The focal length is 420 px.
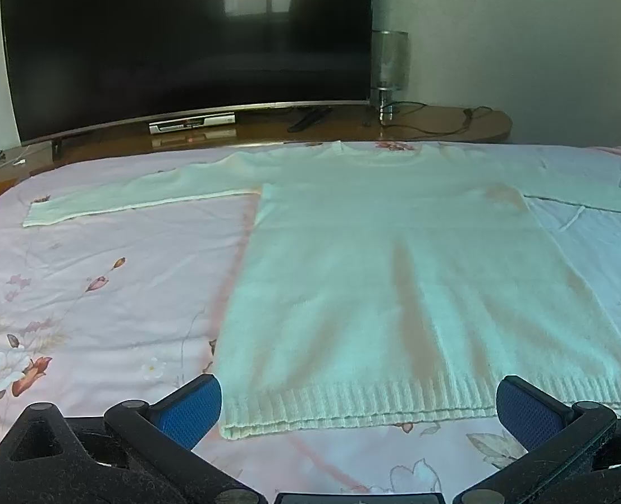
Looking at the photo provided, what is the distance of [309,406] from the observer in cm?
28.0

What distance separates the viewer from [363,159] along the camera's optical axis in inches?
27.04

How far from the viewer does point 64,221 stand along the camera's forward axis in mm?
549

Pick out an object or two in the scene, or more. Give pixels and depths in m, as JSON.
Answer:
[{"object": "pink flowered sheet", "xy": [52, 317], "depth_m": 0.371}, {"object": "white knitted sweater", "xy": [406, 278], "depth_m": 0.403}, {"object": "wooden console", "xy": [417, 129], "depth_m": 1.138}, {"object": "large dark TV", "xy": [192, 31], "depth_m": 1.047}]

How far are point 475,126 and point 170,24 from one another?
3.135 ft

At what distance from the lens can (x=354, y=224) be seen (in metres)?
0.497

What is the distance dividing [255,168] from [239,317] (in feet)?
1.167

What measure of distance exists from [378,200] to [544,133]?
4.094ft

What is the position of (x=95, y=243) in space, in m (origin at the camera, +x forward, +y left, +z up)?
(0.494, 0.278, 0.014)

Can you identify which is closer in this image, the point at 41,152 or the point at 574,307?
the point at 574,307

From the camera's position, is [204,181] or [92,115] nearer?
[204,181]

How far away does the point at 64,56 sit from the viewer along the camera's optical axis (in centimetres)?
105.2

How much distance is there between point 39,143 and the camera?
125.1 cm

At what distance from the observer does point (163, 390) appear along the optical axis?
0.972ft

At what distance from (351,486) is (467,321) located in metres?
0.183

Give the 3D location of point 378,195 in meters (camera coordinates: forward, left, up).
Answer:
(0.567, -0.091, 0.078)

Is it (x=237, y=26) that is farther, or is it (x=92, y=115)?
(x=92, y=115)

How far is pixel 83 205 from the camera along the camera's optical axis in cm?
58.4
